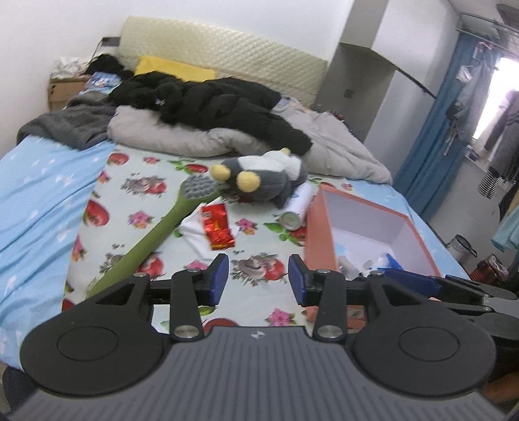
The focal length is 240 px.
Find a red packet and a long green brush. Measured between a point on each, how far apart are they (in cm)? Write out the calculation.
Red packet: pixel (215, 221), depth ≈ 52.4 cm
Long green brush: pixel (199, 189), depth ≈ 57.6 cm
Offset in the image plane ≈ 8.9 cm
Depth offset = 57.6 − 52.4 = 5.2 cm
Distance = √(offset in the image plane² + depth offset²) = √(8.9² + 5.2²) = 10.3 cm
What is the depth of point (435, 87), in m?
1.792
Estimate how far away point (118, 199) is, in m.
0.510
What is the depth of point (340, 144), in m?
1.206
